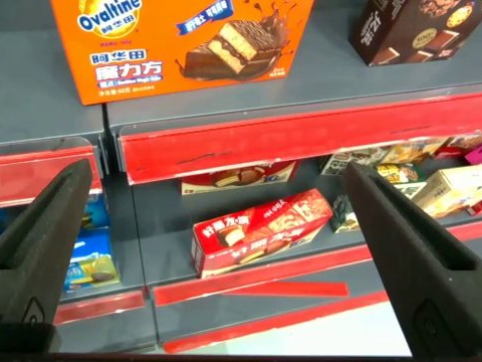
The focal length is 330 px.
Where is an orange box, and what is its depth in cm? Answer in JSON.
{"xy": [150, 46], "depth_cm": 22.9}
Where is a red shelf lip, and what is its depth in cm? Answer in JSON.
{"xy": [170, 154], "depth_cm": 25.9}
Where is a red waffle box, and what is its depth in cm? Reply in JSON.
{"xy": [254, 232], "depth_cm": 53.8}
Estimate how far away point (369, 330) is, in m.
1.04
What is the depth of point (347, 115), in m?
0.28
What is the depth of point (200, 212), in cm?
65.7
